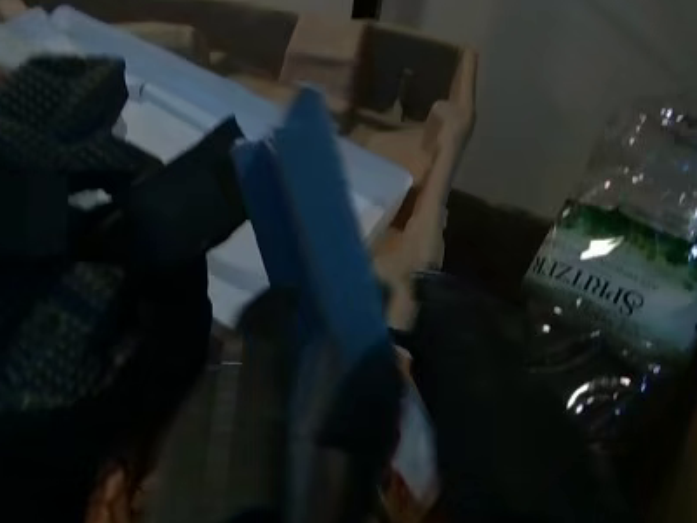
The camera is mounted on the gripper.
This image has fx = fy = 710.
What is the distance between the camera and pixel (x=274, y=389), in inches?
3 inches
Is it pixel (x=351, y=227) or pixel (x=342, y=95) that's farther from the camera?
Pixel (x=342, y=95)
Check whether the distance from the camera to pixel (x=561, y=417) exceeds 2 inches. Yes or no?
Yes
